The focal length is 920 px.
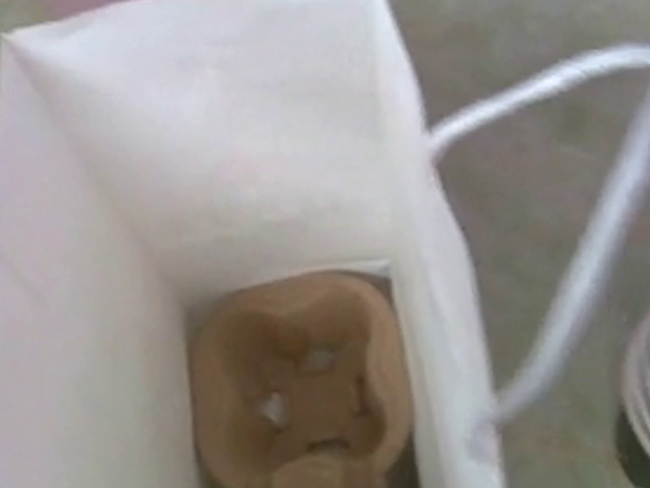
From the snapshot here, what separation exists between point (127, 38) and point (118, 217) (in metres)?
0.104

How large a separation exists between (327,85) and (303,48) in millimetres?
21

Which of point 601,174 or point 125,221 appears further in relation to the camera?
point 601,174

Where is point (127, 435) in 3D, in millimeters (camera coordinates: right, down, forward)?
(-74, 71, 337)

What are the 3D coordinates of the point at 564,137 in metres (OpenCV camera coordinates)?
(0.132, -0.060, 0.526)

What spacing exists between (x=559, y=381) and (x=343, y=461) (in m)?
0.123

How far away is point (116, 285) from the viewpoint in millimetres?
348

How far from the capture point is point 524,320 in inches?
19.19

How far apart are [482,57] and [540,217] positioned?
0.358ft

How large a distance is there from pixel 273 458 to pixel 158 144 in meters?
0.197

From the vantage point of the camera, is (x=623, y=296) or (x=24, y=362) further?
(x=623, y=296)

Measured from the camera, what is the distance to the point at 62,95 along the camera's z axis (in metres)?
0.286

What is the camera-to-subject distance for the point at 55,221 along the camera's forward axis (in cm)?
28.5

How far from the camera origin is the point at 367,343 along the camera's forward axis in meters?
0.453

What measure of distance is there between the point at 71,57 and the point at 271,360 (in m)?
0.240

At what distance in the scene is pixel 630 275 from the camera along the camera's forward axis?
0.490 meters

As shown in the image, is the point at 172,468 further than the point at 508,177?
No

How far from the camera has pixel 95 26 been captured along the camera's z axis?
26.3 cm

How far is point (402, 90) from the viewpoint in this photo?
0.255 meters

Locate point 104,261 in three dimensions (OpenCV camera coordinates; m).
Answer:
(-0.082, 0.007, 0.333)

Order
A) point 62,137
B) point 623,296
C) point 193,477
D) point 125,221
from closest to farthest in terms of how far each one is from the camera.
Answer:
point 62,137 < point 125,221 < point 193,477 < point 623,296

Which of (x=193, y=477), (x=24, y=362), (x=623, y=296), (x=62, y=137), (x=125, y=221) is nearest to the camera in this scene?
(x=24, y=362)

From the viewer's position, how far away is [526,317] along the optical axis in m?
0.488
